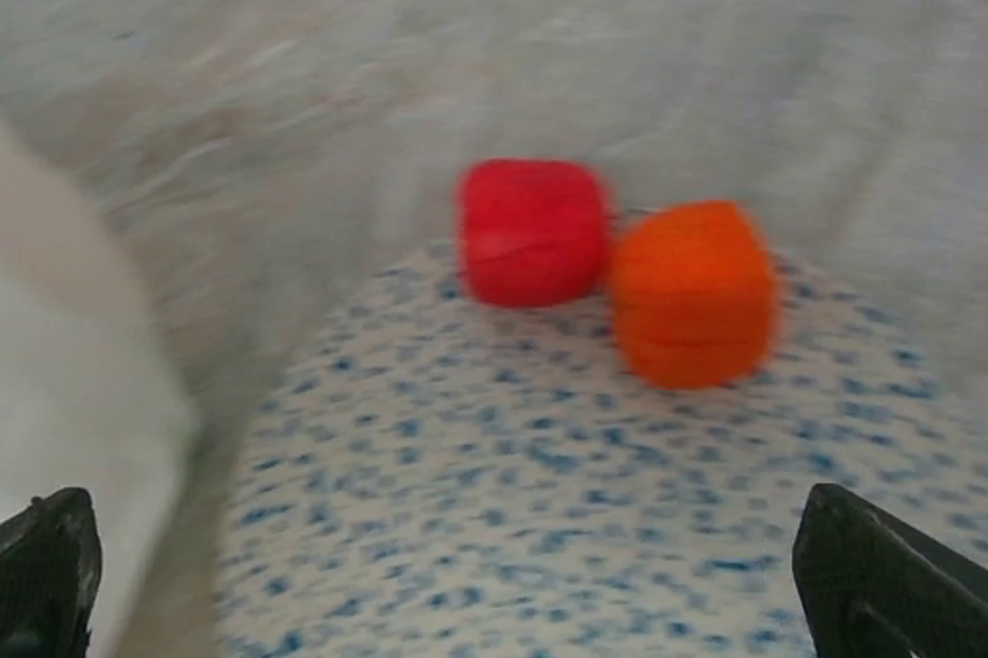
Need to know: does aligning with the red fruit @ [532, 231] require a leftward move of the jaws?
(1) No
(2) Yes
1
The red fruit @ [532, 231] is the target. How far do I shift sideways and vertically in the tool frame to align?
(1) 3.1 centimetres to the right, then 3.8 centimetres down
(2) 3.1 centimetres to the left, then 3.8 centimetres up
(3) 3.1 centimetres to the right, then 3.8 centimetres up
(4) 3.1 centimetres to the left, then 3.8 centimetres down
1
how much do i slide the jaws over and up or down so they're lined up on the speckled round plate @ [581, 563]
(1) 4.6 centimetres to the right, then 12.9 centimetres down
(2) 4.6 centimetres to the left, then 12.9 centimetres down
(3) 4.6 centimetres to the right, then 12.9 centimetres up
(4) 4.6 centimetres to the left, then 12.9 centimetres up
1
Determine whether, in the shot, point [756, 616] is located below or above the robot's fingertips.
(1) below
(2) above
1
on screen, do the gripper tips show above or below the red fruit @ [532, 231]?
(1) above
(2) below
2
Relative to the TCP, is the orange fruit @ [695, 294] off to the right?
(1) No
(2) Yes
2
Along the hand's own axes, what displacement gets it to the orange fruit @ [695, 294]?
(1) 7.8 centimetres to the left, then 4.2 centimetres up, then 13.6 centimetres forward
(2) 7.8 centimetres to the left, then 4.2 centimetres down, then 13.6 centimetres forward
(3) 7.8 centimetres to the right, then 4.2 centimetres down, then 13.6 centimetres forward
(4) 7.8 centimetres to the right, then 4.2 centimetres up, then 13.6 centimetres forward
3
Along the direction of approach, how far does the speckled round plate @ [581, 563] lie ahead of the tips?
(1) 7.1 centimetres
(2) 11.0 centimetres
2
